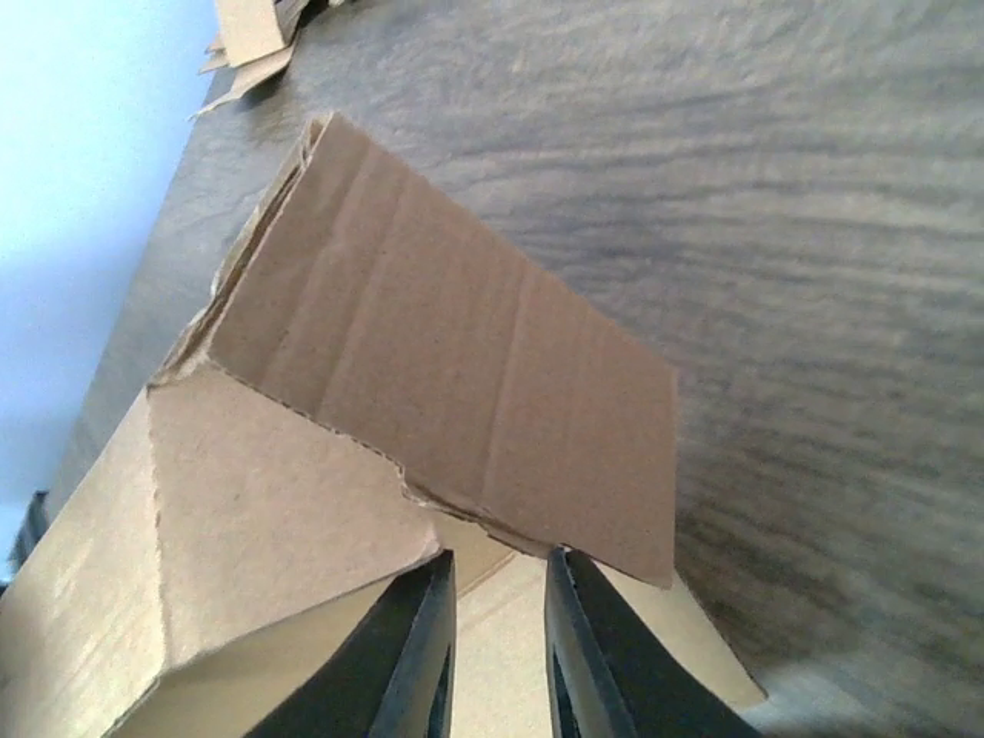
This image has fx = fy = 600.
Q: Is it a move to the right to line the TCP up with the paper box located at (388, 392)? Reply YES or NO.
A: NO
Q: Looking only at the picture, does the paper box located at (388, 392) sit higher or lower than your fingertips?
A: Higher
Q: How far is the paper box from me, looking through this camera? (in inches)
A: About 3.2 inches
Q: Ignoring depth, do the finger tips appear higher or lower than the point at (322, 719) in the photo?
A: Higher
